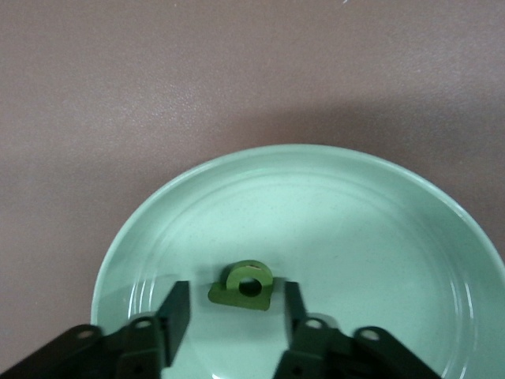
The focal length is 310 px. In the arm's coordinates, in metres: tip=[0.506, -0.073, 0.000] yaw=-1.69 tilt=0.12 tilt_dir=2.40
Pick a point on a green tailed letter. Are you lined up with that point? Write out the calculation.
Green tailed letter: at (243, 285)
Going straight down, the gripper lands at: (236, 305)
Offset right in the picture: about 0.005 m
Offset up in the picture: about 0.015 m
Picture right, in the arm's axes = (cos(yaw), sin(yaw)) = (cos(-1.69), sin(-1.69)) = (-0.119, -0.993)
Picture up, in the arm's axes = (-sin(yaw), cos(yaw)) = (0.993, -0.119)
Move = offset right * picture right + offset up * picture up = 0.005 * (-0.119, -0.993) + 0.015 * (0.993, -0.119) = (0.014, -0.007) m
Target = tip + move = (0.506, -0.073) + (0.014, -0.007) = (0.520, -0.080) m
Distance to move = sqrt(0.014^2 + (-0.007)^2) = 0.016 m
Lined up (within 0.02 m)? 0.016 < 0.02, so yes
